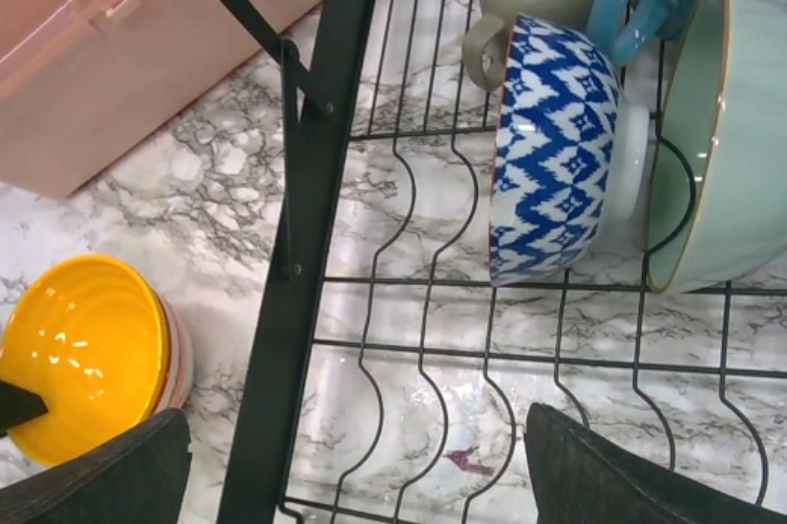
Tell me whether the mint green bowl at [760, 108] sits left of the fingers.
No
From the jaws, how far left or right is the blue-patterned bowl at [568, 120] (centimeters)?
7.6 cm right
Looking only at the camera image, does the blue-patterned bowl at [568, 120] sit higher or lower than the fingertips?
Higher
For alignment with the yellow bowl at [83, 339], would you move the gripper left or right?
Left
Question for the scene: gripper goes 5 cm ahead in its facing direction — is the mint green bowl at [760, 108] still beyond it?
Yes
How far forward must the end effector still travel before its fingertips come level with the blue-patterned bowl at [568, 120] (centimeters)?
11.9 cm
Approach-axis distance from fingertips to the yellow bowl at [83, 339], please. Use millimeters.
171 mm
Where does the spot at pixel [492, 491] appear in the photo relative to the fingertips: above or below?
Below
